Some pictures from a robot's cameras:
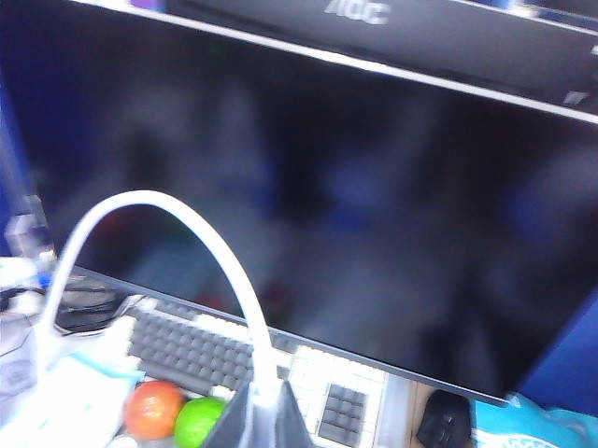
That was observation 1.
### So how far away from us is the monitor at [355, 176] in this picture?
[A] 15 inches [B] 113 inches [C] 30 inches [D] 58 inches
A

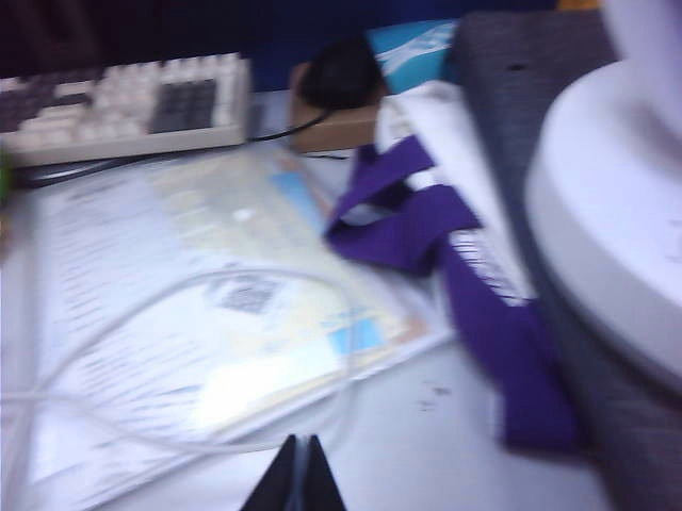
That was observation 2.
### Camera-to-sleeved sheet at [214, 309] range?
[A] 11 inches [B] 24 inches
A

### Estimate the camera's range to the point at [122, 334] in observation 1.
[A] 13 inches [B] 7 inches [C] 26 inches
C

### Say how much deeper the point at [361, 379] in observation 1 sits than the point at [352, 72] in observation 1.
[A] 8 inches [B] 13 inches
B

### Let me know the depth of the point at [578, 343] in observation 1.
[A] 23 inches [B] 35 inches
A

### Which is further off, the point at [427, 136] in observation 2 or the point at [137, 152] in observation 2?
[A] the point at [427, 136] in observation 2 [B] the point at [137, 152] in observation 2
B

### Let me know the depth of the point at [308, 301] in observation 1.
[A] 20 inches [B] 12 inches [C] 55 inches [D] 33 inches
A

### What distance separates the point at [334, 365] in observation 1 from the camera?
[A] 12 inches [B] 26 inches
B

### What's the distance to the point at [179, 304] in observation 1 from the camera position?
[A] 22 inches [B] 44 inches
A

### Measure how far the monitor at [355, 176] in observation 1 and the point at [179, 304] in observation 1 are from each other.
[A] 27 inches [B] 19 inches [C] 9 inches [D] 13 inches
D

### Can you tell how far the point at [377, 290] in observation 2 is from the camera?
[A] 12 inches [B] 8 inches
A

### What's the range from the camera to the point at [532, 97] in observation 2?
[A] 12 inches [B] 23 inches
A

